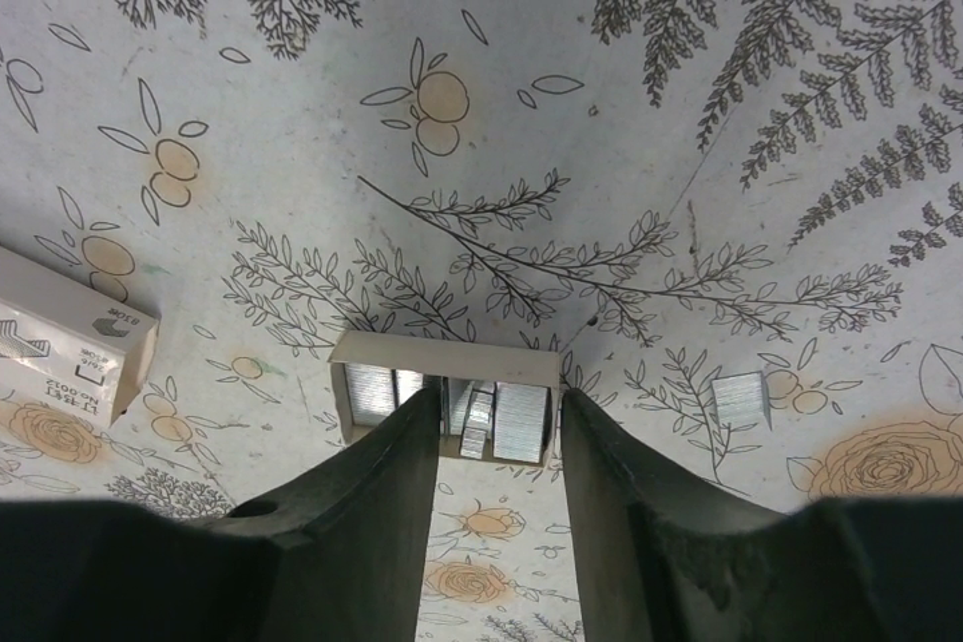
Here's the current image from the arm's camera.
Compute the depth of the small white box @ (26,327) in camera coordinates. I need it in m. 0.136 m
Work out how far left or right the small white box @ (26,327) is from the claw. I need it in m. left by 0.113 m
